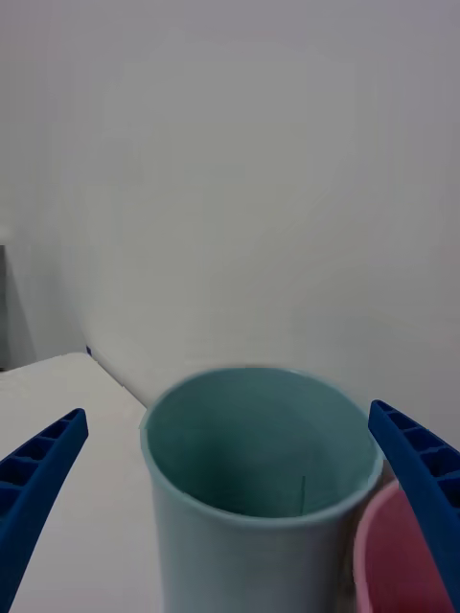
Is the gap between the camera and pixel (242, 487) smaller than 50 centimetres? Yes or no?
Yes.
